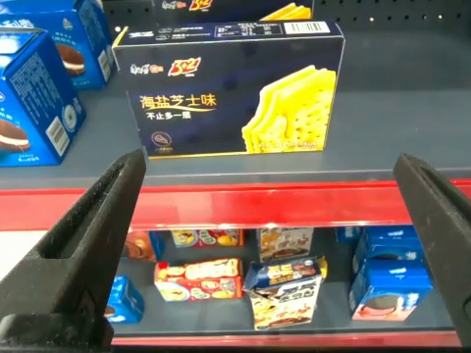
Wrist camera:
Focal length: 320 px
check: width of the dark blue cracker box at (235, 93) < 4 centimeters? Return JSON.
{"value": false}
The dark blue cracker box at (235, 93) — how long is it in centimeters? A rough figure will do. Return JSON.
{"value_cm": 16}
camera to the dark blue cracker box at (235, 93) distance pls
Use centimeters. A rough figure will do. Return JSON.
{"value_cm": 25}
